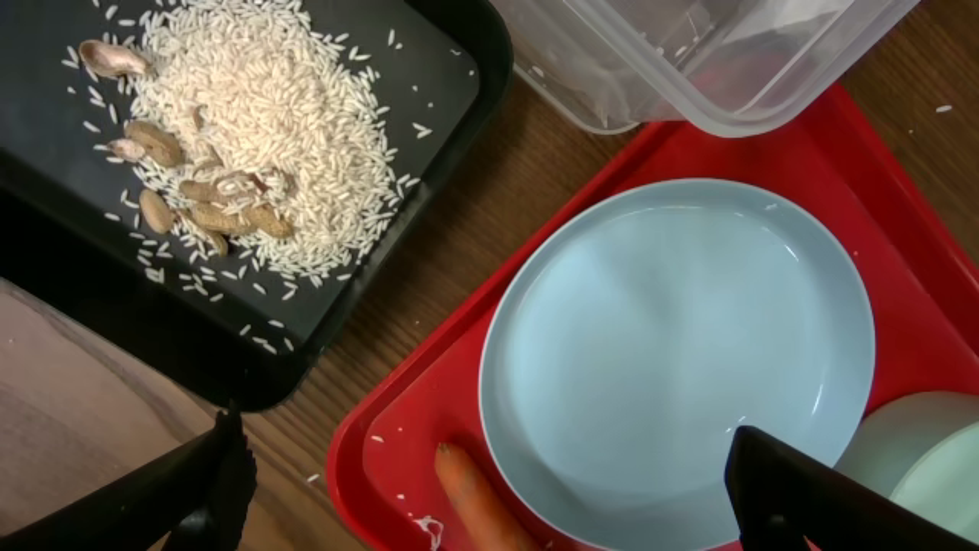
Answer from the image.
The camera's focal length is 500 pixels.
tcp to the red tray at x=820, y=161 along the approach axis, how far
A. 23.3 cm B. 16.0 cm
B.
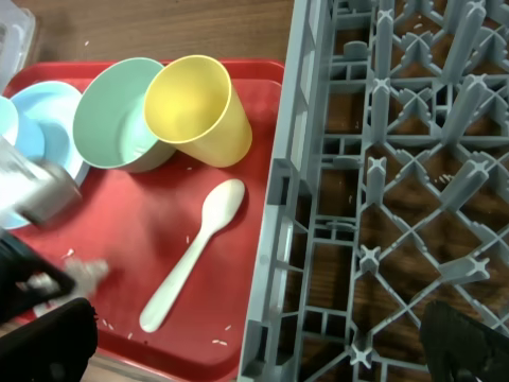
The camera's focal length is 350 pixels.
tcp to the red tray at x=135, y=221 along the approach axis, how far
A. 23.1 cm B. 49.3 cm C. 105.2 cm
A.
